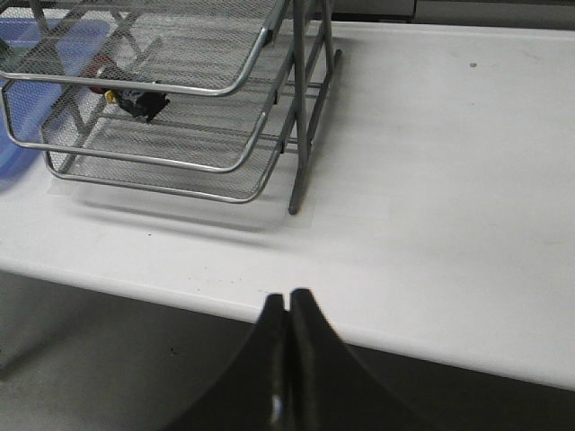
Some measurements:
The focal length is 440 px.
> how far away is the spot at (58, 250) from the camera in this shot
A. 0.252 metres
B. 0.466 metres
B.
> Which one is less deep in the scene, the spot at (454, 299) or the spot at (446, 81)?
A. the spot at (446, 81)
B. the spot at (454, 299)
B.
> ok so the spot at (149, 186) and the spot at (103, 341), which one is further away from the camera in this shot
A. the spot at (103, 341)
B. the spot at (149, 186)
A.
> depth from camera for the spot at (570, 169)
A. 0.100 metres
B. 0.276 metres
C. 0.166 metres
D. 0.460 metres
D.
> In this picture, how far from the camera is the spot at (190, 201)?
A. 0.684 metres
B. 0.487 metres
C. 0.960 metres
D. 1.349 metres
B.
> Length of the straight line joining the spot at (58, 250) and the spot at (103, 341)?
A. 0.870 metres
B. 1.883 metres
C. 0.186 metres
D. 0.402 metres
A.
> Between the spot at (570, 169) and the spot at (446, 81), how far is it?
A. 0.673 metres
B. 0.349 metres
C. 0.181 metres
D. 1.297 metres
C.
